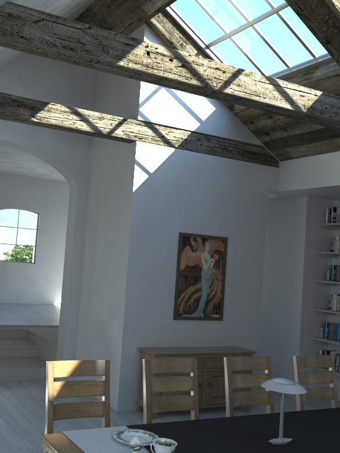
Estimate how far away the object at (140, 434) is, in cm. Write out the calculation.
Opposite edges: (113, 434), (157, 437)
Actual span ≈ 24.2 cm
Apparent span = √((157 − 113)² + (437 − 434)²) = 44 px
Focal length ≈ 520 px
Distance from the camera = focal length × actual span ÷ apparent span = 520 × 24.2 ÷ 44 = 286.0 cm
